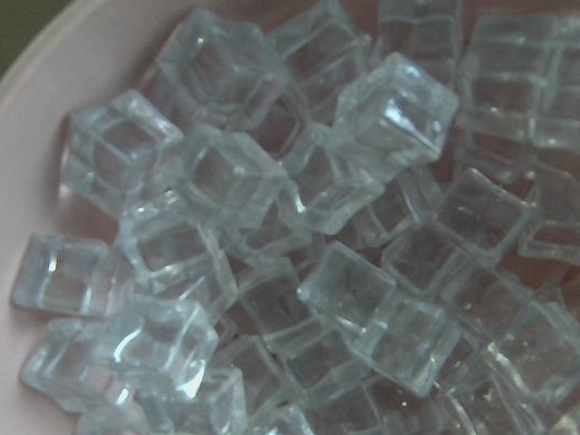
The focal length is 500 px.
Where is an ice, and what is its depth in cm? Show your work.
Pixel: (69, 275)
Endpoints: (69, 313), (78, 238)
Size in the image = √((78 − 69)² + (313 − 238)²) = 76 px
True size ≈ 2.0 cm
Depth = focal length × true size ÷ size in the image = 500 × 2.0 ÷ 76 = 13.2 cm
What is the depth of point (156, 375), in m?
0.133
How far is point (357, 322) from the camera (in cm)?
15.7
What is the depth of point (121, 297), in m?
0.139
